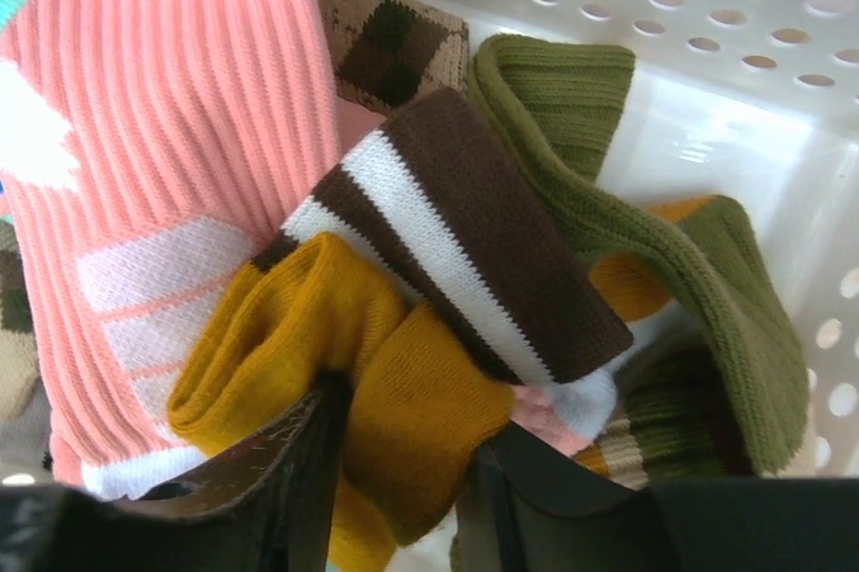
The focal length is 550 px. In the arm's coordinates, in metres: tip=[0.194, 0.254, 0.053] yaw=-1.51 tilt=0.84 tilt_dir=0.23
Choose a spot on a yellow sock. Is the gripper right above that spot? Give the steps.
Yellow sock: at (381, 355)
Spot straight below the gripper: (396, 383)
Error right in the picture ≈ 0.006 m, ignoring height (the point only appears left of the landing spot because of the viewpoint)
Error up in the picture ≈ 0.014 m
Picture right, in the arm's axes = (cos(yaw), sin(yaw)) = (cos(-1.51), sin(-1.51)) = (0.061, -0.998)
Picture up, in the arm's axes = (-sin(yaw), cos(yaw)) = (0.998, 0.061)
Move = error right × picture right + error up × picture up = 0.006 × (0.061, -0.998) + 0.014 × (0.998, 0.061) = (0.014, -0.005) m
Goal = tip + move = (0.194, 0.254) + (0.014, -0.005) = (0.208, 0.249) m
Length of the move = √(0.014² + (-0.005)²) = 0.015 m
Lined up (within 0.02 m)? 0.015 < 0.02, so yes
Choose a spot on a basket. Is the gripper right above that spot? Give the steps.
Basket: at (685, 127)
Spot straight below the gripper: (396, 383)
Error right in the picture ≈ 0.083 m
Error up in the picture ≈ 0.075 m
Picture right, in the arm's axes = (cos(yaw), sin(yaw)) = (cos(-1.51), sin(-1.51)) = (0.061, -0.998)
Picture up, in the arm's axes = (-sin(yaw), cos(yaw)) = (0.998, 0.061)
Move = error right × picture right + error up × picture up = 0.083 × (0.061, -0.998) + 0.075 × (0.998, 0.061) = (0.080, -0.078) m
Goal = tip + move = (0.194, 0.254) + (0.080, -0.078) = (0.274, 0.176) m
Length of the move = √(0.080² + (-0.078)²) = 0.112 m
Lined up (within 0.02 m)? 0.112 ≥ 0.02, so no
